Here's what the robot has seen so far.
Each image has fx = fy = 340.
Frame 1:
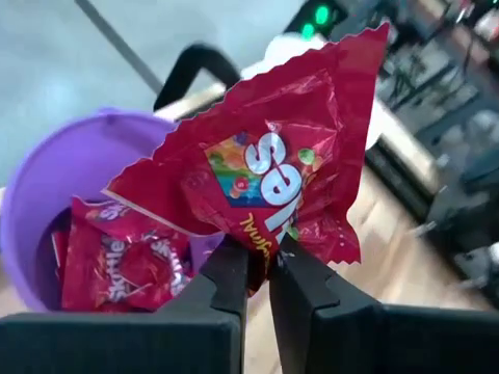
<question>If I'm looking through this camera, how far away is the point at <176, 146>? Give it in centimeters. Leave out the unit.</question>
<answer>9.7</answer>
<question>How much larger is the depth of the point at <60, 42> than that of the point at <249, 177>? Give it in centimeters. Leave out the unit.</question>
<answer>127.9</answer>
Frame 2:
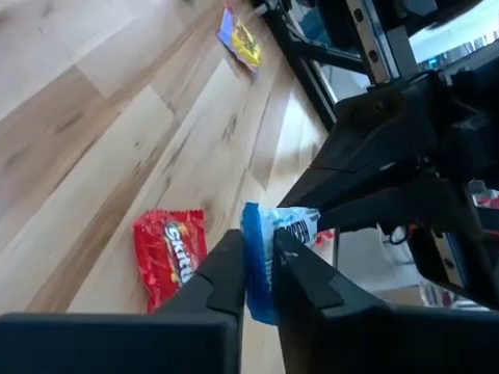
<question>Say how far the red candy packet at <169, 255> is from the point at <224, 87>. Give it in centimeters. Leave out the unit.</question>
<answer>22.1</answer>
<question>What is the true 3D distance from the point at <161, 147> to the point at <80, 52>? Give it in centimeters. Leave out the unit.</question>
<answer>8.7</answer>
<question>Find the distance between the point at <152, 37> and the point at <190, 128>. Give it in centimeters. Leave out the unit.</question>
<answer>8.7</answer>
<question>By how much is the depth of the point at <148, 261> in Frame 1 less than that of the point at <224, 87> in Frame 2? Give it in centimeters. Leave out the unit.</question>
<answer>12.7</answer>
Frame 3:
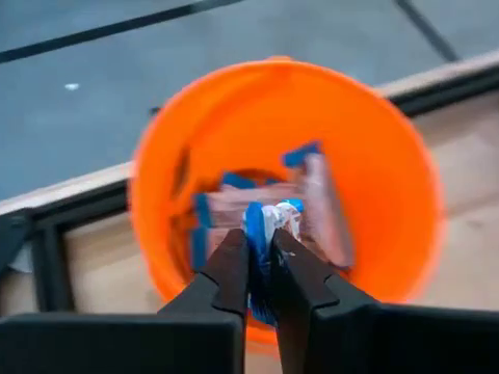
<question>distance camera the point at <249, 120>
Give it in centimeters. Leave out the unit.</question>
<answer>22.3</answer>
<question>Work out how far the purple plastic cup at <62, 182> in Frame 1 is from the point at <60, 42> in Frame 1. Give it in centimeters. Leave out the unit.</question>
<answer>147.8</answer>
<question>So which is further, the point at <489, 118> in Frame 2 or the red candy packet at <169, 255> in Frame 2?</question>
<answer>red candy packet at <169, 255> in Frame 2</answer>
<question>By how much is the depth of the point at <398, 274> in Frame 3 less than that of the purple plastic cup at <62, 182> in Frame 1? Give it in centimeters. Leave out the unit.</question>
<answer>4.7</answer>
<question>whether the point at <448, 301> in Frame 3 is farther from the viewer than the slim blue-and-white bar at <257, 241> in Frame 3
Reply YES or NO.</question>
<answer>YES.</answer>
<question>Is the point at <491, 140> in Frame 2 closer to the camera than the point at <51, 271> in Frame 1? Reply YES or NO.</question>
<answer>YES.</answer>
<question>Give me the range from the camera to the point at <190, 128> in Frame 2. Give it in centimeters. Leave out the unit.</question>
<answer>30.6</answer>
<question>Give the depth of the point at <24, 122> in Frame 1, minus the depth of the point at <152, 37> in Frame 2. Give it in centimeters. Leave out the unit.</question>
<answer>84.4</answer>
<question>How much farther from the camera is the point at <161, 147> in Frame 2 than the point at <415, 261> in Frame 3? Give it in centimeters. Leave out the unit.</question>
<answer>10.9</answer>
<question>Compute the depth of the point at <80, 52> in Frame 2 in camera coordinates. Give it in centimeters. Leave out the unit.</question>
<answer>22.2</answer>
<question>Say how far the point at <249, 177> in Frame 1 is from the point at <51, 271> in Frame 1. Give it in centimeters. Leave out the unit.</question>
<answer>21.3</answer>
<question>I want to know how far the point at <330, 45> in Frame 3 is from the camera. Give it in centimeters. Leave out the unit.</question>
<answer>155.1</answer>
